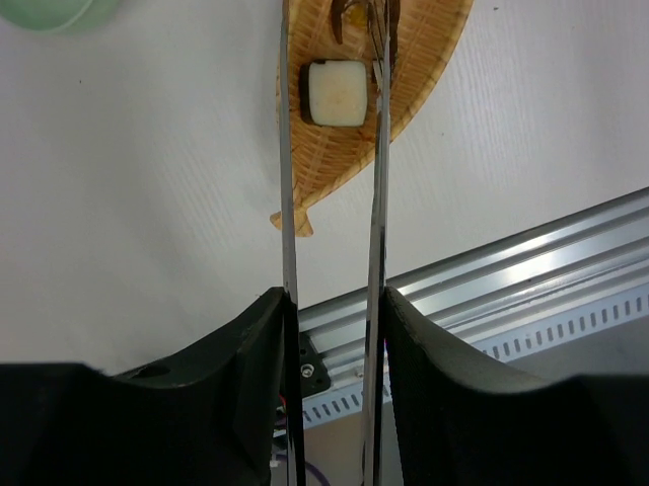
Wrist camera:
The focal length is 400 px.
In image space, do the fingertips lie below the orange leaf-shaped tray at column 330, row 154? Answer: yes
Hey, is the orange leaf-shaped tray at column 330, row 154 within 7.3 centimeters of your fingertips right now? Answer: no
